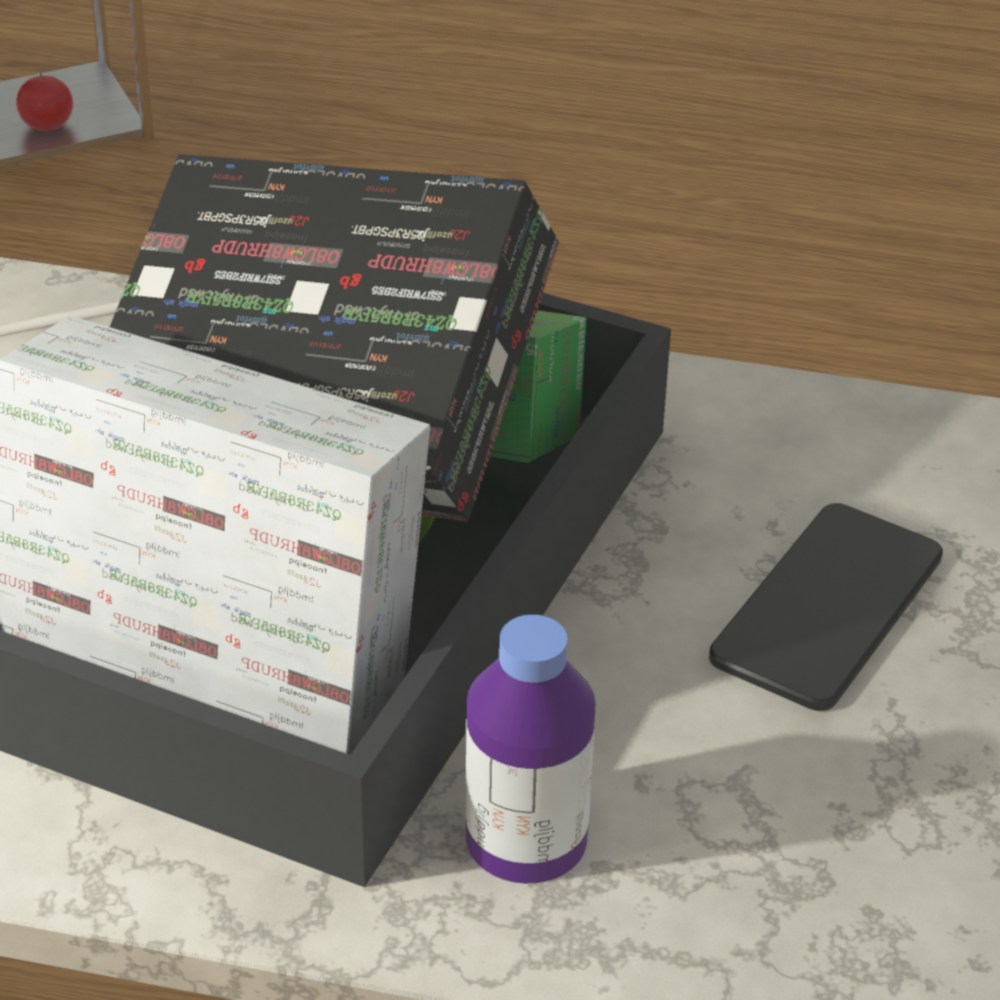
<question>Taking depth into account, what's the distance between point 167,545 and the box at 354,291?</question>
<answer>They're about 0.17 meters apart.</answer>
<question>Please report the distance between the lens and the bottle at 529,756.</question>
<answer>Estimated at 1.05 meters.</answer>
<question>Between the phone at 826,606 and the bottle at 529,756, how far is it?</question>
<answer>0.26 meters or so.</answer>
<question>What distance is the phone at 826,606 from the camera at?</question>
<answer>Its depth is about 1.25 meters.</answer>
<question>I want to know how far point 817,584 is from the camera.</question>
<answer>1.26 meters from the camera.</answer>
